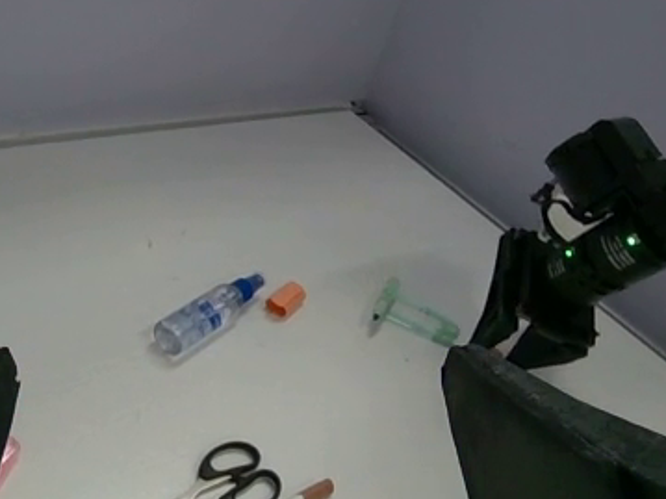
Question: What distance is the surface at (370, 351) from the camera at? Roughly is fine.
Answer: Approx. 67 cm

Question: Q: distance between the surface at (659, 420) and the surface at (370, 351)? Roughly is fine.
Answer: Approx. 30 cm

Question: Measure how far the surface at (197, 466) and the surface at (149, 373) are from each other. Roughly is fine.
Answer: Approx. 9 cm

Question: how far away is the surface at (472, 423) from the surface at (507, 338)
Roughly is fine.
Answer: Approx. 57 cm

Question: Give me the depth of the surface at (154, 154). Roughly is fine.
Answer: Approx. 82 cm

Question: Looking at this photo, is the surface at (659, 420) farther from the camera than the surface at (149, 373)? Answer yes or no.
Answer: Yes

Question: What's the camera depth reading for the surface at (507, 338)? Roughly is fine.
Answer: Approx. 68 cm

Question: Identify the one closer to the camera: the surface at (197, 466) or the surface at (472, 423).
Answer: The surface at (472, 423)

